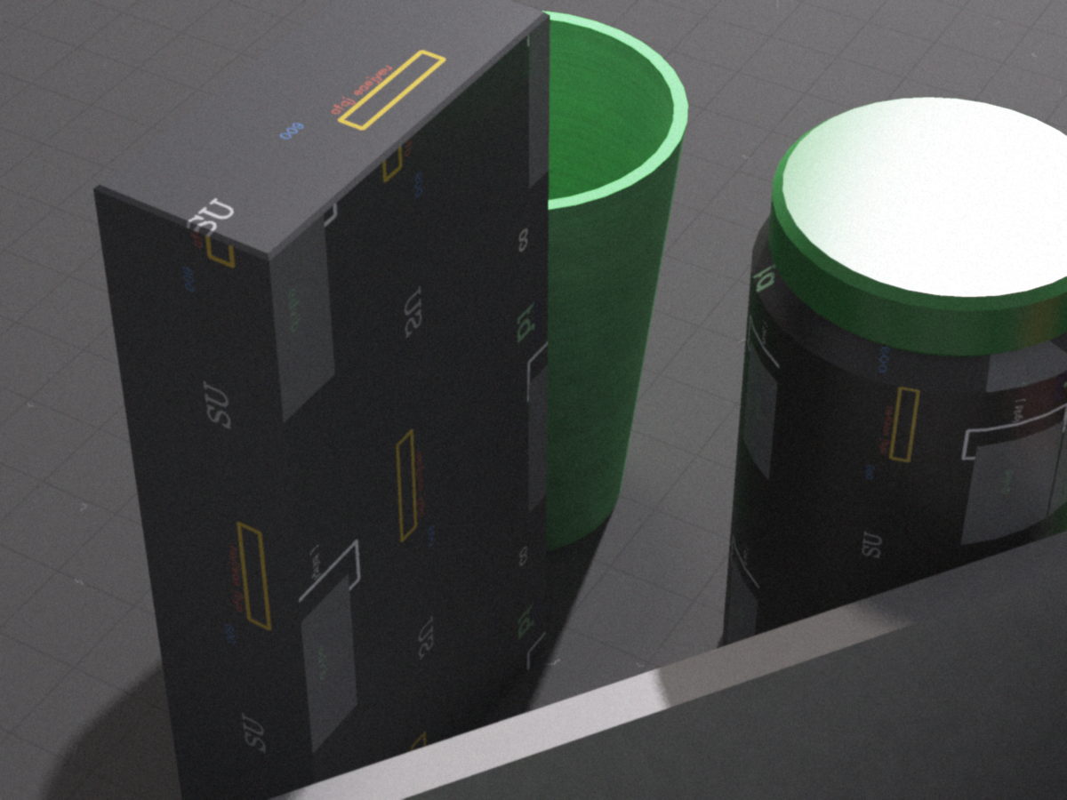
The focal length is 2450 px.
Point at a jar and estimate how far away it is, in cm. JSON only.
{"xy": [900, 358], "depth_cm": 47.3}
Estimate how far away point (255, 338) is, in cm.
42.0
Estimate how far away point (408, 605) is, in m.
0.503
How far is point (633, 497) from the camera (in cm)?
61.9
